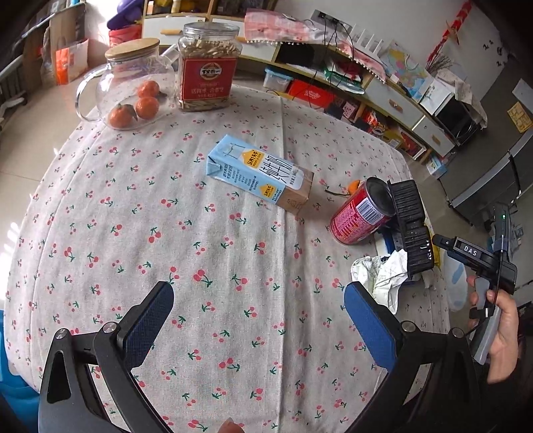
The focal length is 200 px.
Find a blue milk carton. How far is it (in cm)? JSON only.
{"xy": [260, 173], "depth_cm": 20.8}
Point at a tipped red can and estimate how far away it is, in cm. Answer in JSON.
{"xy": [360, 213], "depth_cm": 20.2}
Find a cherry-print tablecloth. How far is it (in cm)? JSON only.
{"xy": [233, 266], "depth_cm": 19.6}
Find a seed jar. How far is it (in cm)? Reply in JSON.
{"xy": [208, 67], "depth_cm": 22.3}
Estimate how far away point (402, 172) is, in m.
0.402
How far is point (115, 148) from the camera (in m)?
0.218
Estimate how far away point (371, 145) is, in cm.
40.6
